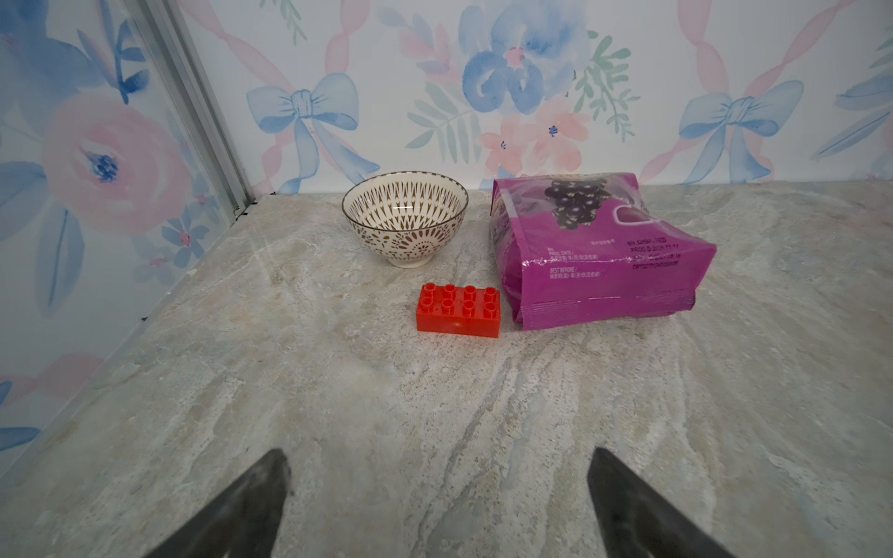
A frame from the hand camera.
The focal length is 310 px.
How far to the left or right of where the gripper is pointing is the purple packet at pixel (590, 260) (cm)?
10.0 centimetres to the right
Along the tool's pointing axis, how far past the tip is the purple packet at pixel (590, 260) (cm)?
~12.9 centimetres
